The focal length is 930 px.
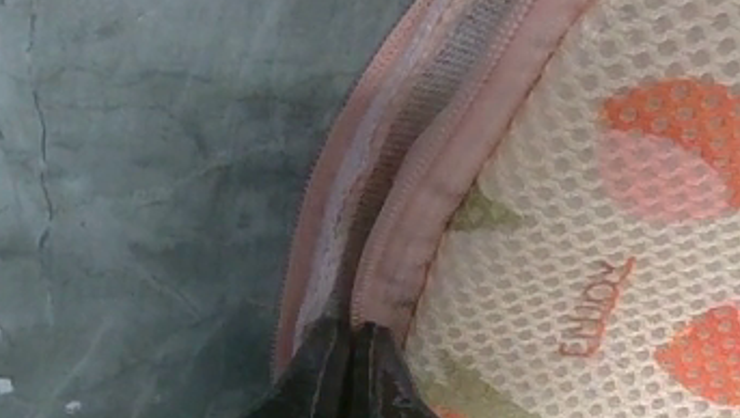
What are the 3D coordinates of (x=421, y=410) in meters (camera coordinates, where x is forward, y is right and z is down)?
(0.104, 0.006, 0.023)

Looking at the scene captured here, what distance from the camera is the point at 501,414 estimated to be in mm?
148

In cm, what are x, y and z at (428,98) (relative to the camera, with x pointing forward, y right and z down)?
(13.4, 0.8, -1.6)

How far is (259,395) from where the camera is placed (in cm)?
15.5

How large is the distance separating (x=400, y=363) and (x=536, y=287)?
0.095 feet

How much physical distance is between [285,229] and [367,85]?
2.6 centimetres

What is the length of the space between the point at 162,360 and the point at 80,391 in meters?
0.013

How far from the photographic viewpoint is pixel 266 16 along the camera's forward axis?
0.132m

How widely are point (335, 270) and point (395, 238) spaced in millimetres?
12

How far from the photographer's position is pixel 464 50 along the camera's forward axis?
0.132 metres

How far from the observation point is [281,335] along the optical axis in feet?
0.492

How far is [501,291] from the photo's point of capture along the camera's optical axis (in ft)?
0.456

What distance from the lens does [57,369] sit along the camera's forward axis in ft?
0.462

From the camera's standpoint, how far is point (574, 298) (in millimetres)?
139

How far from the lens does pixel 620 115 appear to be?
0.125m

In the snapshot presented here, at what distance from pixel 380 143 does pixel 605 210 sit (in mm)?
34

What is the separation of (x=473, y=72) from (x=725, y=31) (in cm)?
3.3

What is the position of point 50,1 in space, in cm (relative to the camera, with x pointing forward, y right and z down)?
(12.1, -4.1, -2.7)
